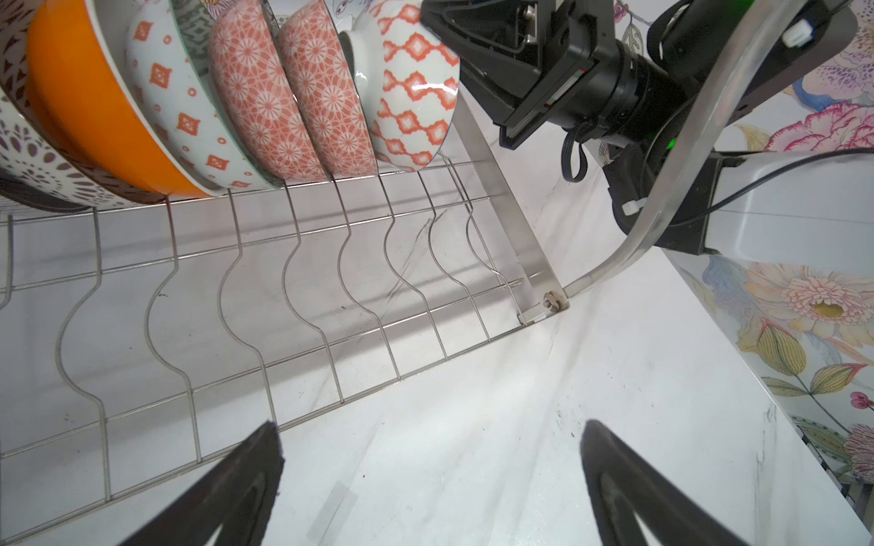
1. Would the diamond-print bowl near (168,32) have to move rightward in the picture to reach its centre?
Yes.
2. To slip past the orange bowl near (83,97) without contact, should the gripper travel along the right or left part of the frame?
Right.
